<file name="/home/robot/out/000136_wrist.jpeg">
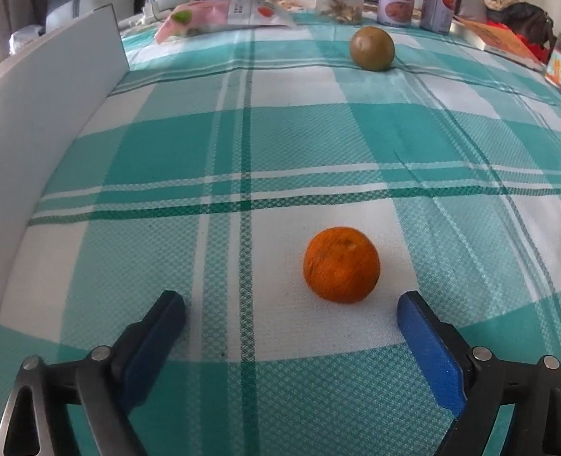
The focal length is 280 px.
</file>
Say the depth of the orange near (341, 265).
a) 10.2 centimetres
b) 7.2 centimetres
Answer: a) 10.2 centimetres
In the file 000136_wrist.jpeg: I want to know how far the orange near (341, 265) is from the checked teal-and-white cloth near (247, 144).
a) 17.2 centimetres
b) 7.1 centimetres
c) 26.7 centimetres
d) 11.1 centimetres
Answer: d) 11.1 centimetres
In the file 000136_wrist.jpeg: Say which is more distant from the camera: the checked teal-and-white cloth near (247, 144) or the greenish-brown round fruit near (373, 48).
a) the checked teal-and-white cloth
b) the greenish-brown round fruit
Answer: b) the greenish-brown round fruit
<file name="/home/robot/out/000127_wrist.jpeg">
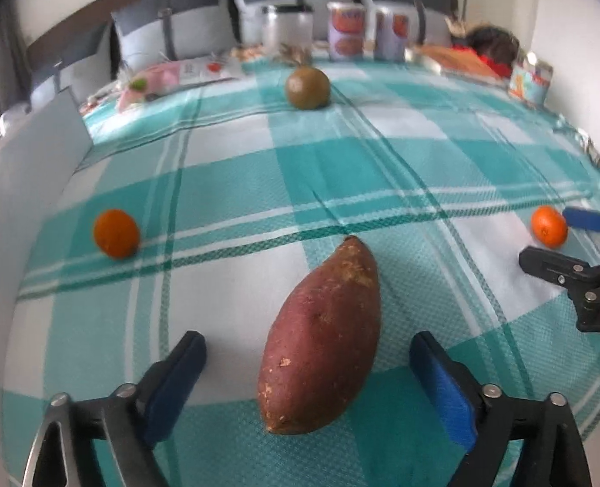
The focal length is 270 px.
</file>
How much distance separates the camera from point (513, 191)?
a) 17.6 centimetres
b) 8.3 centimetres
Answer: a) 17.6 centimetres
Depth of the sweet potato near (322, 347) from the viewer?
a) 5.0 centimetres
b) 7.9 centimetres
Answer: b) 7.9 centimetres
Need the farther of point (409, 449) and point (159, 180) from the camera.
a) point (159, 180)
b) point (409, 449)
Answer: a) point (159, 180)
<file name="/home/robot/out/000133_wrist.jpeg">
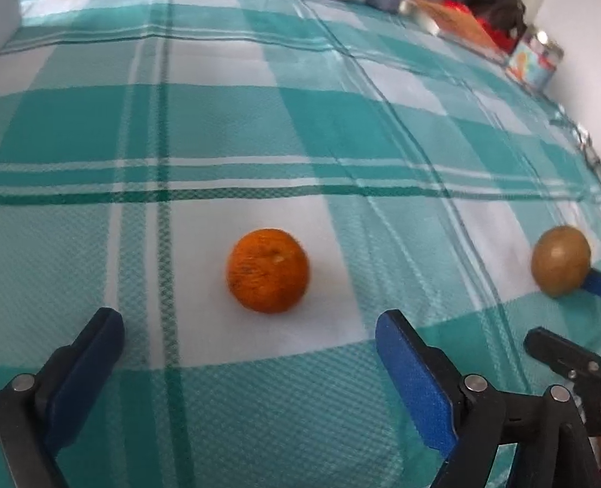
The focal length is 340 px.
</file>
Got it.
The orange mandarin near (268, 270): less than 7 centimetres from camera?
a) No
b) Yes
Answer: a) No
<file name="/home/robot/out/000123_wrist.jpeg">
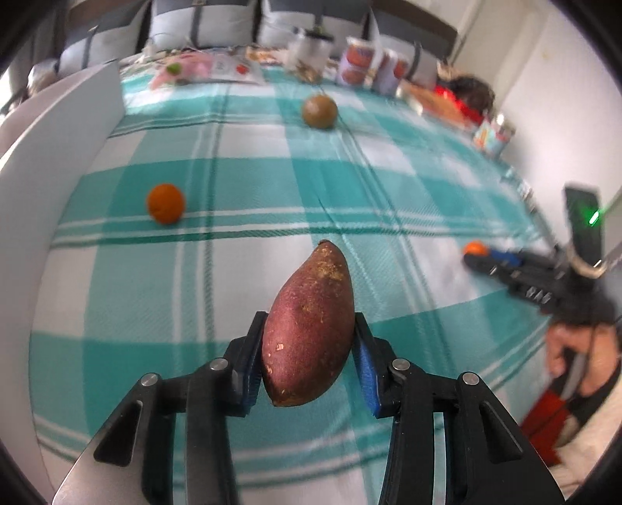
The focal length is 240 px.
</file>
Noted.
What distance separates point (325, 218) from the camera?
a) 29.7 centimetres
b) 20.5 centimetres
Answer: b) 20.5 centimetres
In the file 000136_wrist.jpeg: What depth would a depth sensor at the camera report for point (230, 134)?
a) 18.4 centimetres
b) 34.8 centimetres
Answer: a) 18.4 centimetres
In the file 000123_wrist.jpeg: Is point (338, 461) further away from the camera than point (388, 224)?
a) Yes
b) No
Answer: b) No
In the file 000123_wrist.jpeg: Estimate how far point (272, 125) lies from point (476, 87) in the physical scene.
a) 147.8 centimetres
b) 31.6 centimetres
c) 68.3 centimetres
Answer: a) 147.8 centimetres
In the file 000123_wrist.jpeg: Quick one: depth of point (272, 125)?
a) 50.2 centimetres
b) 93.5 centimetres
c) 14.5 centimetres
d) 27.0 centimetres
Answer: d) 27.0 centimetres
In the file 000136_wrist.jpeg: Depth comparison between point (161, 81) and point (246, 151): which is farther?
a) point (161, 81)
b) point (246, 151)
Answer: a) point (161, 81)
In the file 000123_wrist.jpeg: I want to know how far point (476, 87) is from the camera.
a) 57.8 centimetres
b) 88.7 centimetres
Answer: b) 88.7 centimetres
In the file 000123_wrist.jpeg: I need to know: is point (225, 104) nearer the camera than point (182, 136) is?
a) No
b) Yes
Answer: a) No
